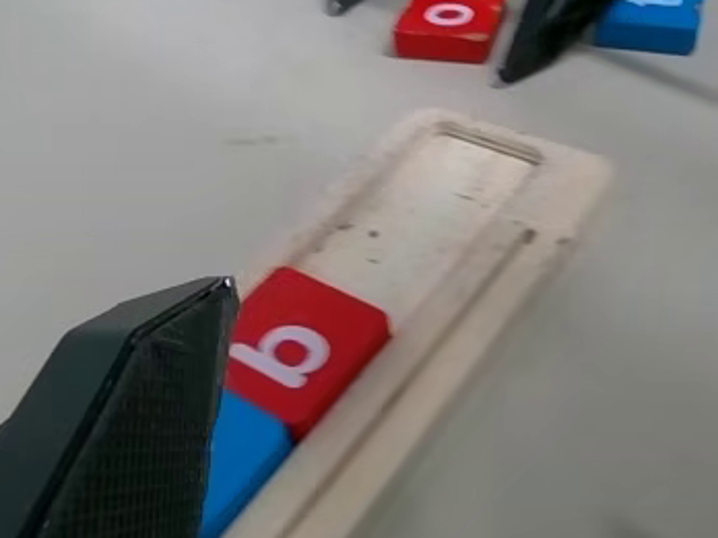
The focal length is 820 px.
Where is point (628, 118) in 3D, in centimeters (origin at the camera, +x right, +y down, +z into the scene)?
(7.3, -4.1, 21.4)

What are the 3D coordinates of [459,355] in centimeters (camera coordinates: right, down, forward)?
(2.0, 1.7, 15.9)

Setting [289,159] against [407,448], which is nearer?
[407,448]

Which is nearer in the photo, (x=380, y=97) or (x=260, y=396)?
(x=260, y=396)

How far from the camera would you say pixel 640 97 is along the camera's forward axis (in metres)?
0.22

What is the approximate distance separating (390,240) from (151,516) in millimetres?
116

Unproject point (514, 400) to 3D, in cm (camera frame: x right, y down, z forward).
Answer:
(3.0, 2.5, 15.3)

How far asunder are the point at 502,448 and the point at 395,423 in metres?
0.02

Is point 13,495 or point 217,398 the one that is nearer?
point 13,495

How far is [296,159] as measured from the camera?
216 millimetres

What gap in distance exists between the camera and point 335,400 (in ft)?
0.50

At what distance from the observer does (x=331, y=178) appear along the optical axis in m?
0.21

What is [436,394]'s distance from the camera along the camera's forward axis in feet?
0.50

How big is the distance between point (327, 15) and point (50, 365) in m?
0.22

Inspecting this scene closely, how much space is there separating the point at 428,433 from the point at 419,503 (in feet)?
0.04

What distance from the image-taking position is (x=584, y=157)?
199 mm

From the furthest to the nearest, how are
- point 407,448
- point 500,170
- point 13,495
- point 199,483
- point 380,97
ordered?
point 380,97, point 500,170, point 407,448, point 199,483, point 13,495

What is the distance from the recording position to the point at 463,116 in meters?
0.21

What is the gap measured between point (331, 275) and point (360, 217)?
0.78 inches

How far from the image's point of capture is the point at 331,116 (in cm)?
22.9

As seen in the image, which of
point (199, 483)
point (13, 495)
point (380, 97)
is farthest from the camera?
point (380, 97)

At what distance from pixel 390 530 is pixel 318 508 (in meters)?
0.01

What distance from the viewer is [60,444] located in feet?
0.22
